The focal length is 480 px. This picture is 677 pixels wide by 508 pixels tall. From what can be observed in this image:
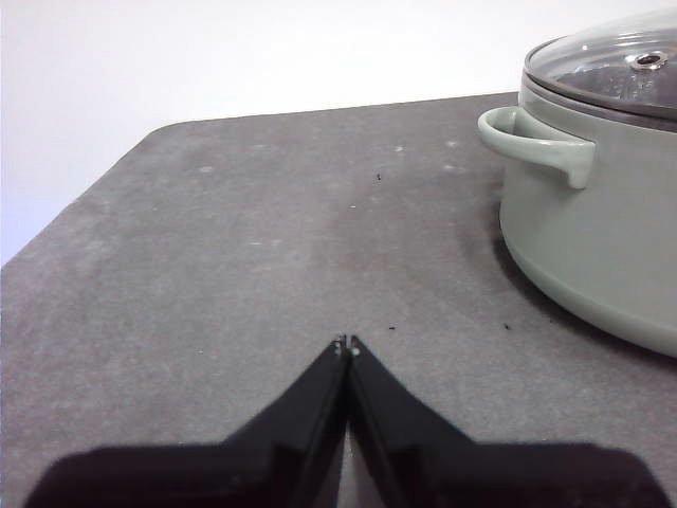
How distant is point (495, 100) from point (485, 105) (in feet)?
0.113

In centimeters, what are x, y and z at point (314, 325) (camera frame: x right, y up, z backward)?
(-2.1, -4.8, -32.4)

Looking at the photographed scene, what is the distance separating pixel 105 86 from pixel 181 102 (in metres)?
0.112

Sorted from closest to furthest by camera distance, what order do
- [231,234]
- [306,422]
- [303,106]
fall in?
1. [306,422]
2. [231,234]
3. [303,106]

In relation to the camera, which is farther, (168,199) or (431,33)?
(431,33)

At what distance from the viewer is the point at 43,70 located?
71.7 cm

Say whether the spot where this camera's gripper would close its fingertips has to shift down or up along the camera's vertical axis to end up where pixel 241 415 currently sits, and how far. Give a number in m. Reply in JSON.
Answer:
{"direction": "down", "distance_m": 0.062}

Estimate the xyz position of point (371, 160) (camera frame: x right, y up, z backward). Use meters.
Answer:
(0.030, 0.110, -0.562)

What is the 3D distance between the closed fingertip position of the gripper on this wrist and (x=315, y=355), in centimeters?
17.2

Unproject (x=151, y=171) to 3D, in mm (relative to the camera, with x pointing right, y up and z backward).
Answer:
(-243, 103, -601)

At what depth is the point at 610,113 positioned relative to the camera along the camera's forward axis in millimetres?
226

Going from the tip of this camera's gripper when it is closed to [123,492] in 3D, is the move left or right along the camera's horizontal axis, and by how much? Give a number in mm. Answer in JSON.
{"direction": "left", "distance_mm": 24}

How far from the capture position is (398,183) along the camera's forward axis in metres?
0.500

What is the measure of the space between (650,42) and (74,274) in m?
0.485

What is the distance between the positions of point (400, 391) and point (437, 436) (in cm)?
1.8

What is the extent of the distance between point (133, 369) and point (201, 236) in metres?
0.167

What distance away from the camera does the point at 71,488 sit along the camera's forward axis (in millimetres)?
52

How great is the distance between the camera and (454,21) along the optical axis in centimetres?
70.3

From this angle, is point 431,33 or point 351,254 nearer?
point 351,254

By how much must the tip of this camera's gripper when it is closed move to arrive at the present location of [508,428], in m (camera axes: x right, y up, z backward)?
(0.082, -0.061, -0.111)

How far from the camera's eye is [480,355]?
0.287 meters

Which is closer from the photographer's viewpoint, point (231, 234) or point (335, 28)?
point (231, 234)

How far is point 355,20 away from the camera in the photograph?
70.0 cm

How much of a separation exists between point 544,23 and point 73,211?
0.678 meters

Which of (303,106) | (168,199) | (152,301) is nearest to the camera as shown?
(152,301)

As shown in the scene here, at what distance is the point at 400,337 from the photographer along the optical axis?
0.306m

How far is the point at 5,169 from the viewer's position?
0.777m
